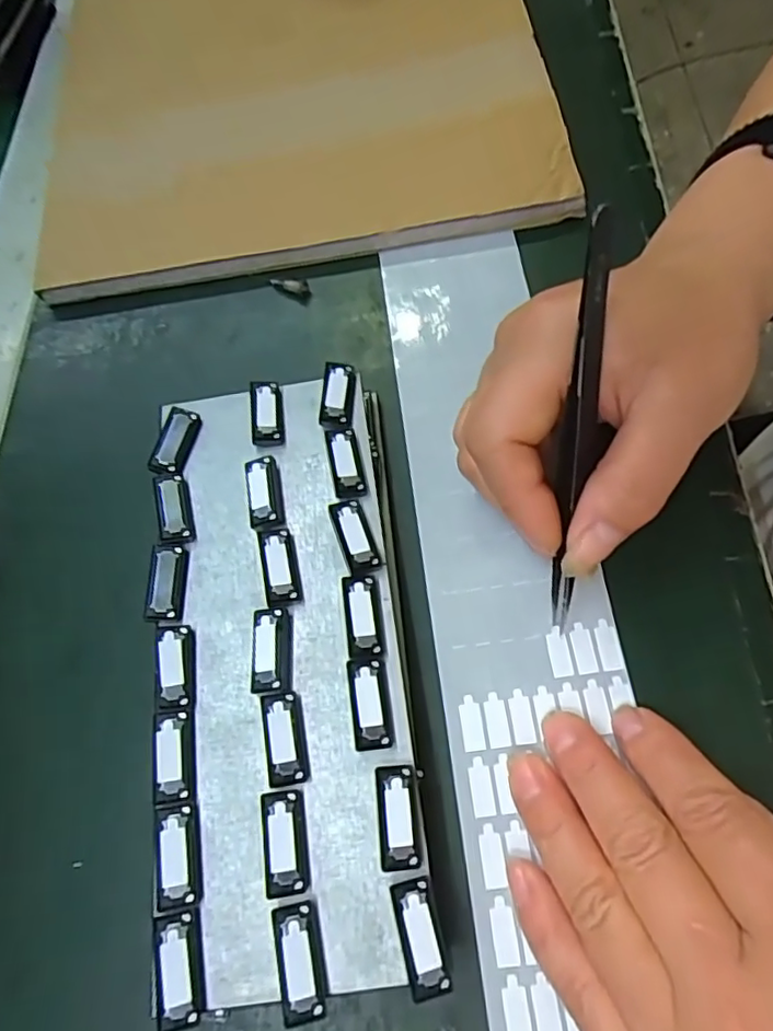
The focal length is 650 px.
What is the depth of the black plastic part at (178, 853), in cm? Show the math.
Edges: (178, 806), (178, 908)
Real size ~ 2.9 cm
Size in pixels = 908 - 806 = 102 px
Distance = focal length * real size / size in pixels = 650 * 2.9 / 102 = 18.5 cm
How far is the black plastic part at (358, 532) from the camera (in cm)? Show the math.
Edges: (342, 501), (367, 572)
Real size ~ 2.6 cm
Size in pixels = sqrt((367 - 342)**2 + (572 - 501)**2) = 75 px
Distance = focal length * real size / size in pixels = 650 * 2.6 / 75 = 22.5 cm
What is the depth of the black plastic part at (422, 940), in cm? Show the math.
Edges: (407, 881), (434, 997)
Real size ~ 3.2 cm
Size in pixels = sqrt((434 - 407)**2 + (997 - 881)**2) = 119 px
Distance = focal length * real size / size in pixels = 650 * 3.2 / 119 = 17.5 cm
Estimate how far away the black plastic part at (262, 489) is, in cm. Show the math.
Edges: (259, 458), (268, 528)
Real size ~ 2.5 cm
Size in pixels = sqrt((268 - 259)**2 + (528 - 458)**2) = 71 px
Distance = focal length * real size / size in pixels = 650 * 2.5 / 71 = 22.9 cm
